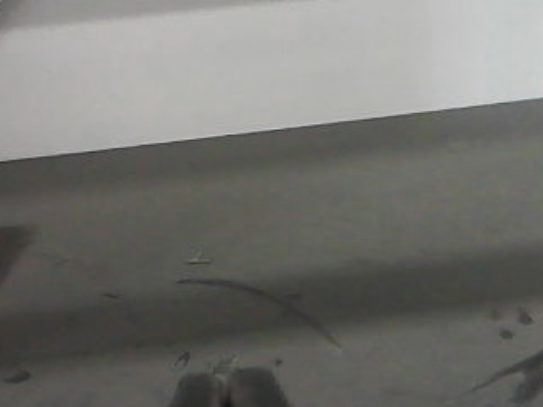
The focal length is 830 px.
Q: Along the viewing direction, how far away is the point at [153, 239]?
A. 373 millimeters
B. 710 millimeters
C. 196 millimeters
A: B
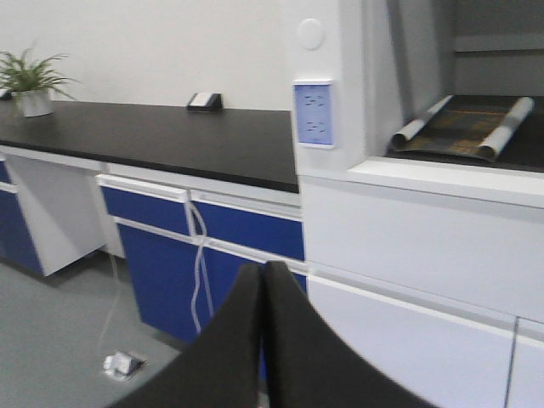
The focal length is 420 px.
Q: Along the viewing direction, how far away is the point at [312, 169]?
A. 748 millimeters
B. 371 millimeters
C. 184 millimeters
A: A
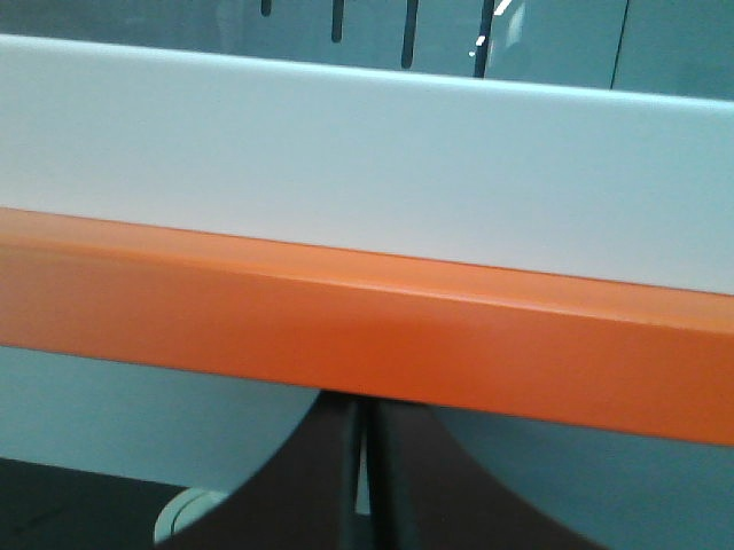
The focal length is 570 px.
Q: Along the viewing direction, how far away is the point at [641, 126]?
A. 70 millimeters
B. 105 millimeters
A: B
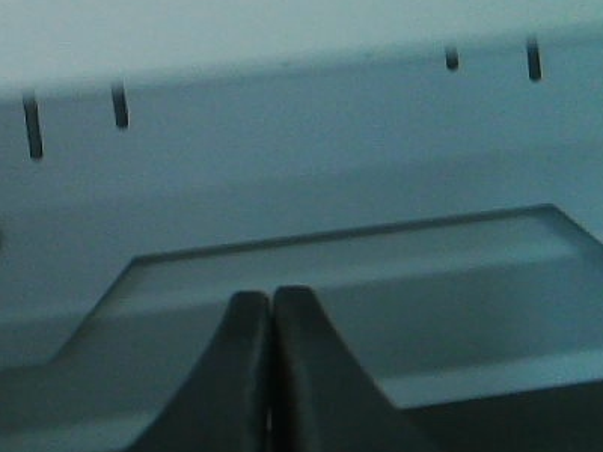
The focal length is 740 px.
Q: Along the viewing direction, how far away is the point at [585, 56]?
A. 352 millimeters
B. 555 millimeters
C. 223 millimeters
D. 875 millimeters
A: D
